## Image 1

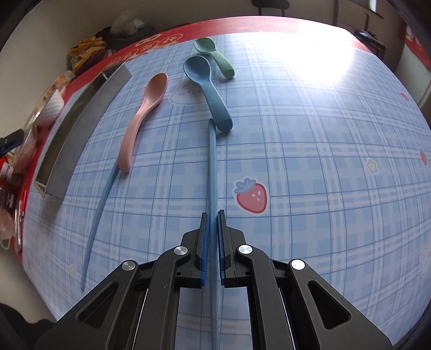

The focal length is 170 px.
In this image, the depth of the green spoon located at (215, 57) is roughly 0.191m.
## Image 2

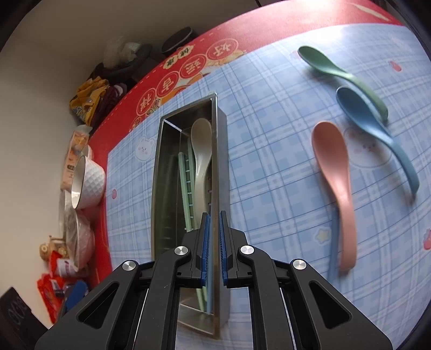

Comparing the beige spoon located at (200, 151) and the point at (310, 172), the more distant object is the beige spoon located at (200, 151).
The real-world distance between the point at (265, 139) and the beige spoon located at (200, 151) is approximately 0.082m.
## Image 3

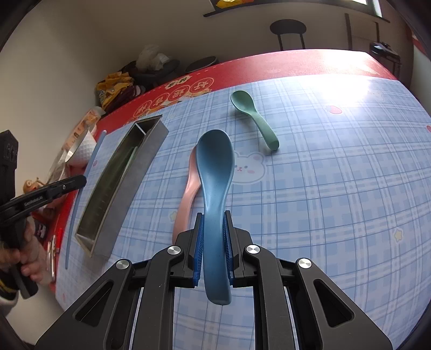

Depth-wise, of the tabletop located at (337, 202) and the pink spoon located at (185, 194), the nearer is the tabletop.
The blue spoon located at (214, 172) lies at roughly 0.140m from the camera.
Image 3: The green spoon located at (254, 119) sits 0.224m from the camera.
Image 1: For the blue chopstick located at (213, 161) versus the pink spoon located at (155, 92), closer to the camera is the blue chopstick.
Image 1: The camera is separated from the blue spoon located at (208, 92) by 0.161m.
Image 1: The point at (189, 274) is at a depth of 0.066m.
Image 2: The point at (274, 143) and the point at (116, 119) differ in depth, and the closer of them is the point at (274, 143).
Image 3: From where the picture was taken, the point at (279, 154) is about 0.202m away.
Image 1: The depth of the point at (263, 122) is 0.154m.
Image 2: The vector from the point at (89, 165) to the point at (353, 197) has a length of 0.498m.
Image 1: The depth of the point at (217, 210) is 0.132m.
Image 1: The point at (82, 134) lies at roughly 0.201m from the camera.
